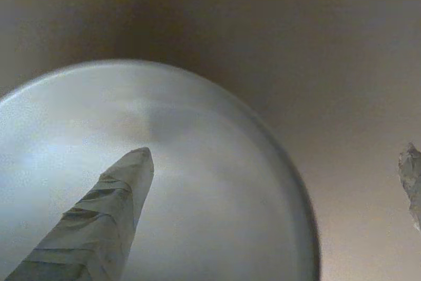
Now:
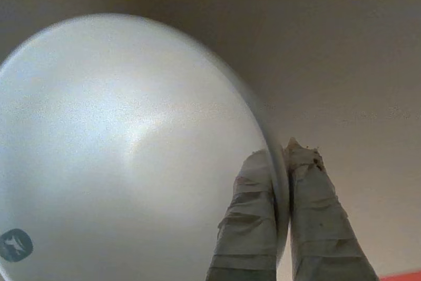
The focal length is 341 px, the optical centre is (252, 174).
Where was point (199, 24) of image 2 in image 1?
[119, 38]
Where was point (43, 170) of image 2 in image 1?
out of view
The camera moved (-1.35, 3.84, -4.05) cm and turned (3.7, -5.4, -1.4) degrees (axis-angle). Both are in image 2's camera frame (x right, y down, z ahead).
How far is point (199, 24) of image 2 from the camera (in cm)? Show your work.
Same point in image 1: (119, 38)
Lens distortion: small
Without the rotation = (119, 38) rotated by (-3.7, 5.4, 1.4) degrees = (160, 64)
Disparity in y = 64 - 24 = 40 px
Pixels from centre = 64 - 174 = -110 px
Depth = (focal length * move down - pixels from centre * move ahead) / disparity = (341 * 3.84 - (-110) * (-4.05)) / 40 = (1309.44 - 445.5) / 40 = 863.94 / 40 = 21.6 cm
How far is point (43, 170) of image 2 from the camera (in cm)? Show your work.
Same point in image 1: out of view, so can't triangulate
Depth by eye ≈ 14.4 cm
